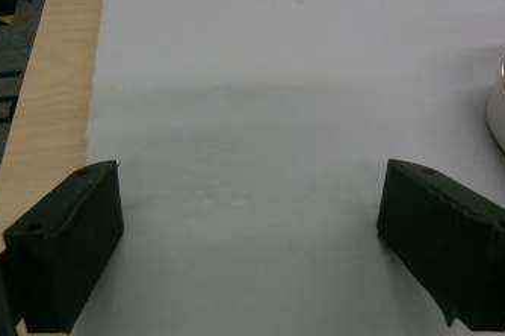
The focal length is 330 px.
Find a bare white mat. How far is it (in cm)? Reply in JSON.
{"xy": [268, 87], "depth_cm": 13.1}
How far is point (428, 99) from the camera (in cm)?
12.7
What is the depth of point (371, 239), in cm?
10.0
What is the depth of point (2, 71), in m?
1.001
